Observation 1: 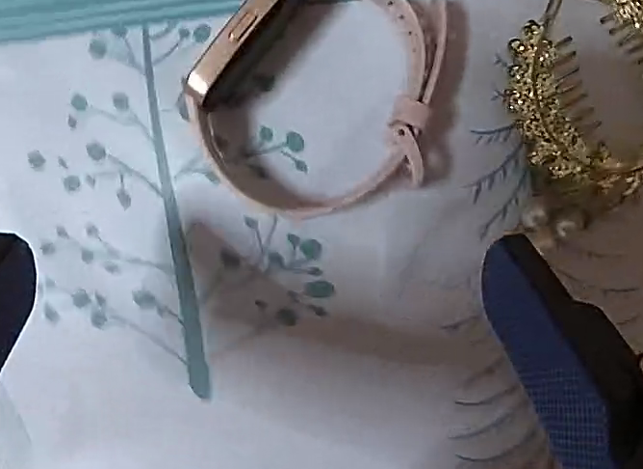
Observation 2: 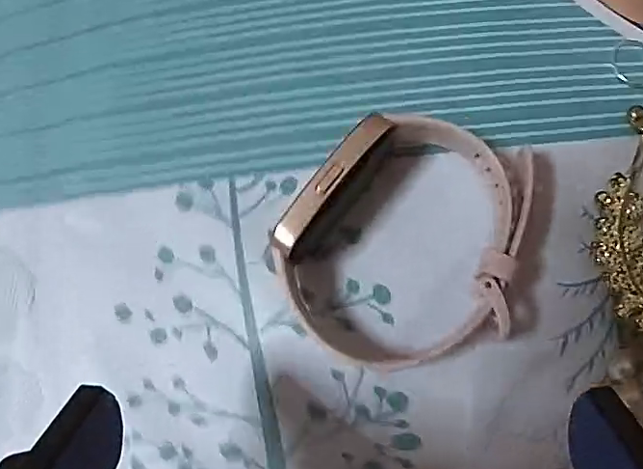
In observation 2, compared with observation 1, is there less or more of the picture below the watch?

Less

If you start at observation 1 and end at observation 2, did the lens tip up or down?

Up

